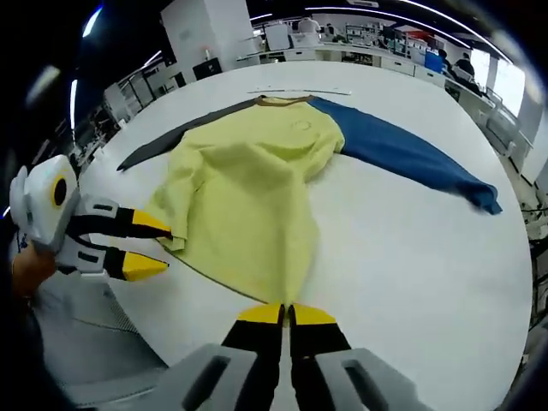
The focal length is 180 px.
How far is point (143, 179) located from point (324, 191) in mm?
351

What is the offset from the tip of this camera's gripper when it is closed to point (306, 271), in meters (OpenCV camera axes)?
(0.007, -0.015, 0.010)

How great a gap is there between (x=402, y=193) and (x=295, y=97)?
1.105 ft

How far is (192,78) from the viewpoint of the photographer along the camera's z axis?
1.96m

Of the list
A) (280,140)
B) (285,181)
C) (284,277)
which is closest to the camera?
(284,277)

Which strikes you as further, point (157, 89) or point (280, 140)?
point (157, 89)

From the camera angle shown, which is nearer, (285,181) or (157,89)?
(285,181)

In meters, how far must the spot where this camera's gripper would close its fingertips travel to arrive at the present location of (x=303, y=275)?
0.01

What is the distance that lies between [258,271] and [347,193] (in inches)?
4.76

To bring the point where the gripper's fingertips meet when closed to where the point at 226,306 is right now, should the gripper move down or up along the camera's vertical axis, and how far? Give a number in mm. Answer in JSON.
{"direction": "down", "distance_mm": 20}

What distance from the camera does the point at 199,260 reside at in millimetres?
166

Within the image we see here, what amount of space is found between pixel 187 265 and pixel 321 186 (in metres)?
0.17

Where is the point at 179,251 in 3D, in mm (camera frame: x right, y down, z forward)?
(-116, 35, 176)

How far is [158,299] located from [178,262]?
0.05m

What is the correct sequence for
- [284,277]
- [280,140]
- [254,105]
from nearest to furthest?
[284,277], [280,140], [254,105]

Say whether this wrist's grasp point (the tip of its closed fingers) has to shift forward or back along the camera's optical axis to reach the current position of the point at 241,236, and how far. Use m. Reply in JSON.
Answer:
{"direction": "forward", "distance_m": 0.042}

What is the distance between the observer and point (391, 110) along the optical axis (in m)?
0.29

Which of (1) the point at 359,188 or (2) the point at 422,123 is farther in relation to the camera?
(2) the point at 422,123

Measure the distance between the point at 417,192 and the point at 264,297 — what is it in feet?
0.67

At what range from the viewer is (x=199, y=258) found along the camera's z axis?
0.17 metres

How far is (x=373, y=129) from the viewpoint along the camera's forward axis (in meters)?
0.24

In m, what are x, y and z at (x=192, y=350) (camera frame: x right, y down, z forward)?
(-0.083, 0.120, 0.118)

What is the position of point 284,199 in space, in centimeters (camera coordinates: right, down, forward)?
(0.1, -1.9, 16.9)

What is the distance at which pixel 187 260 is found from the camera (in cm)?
16.9

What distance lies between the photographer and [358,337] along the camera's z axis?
0.361ft

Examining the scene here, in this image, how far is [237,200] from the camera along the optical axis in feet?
0.63

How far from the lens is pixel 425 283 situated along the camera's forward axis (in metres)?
0.12
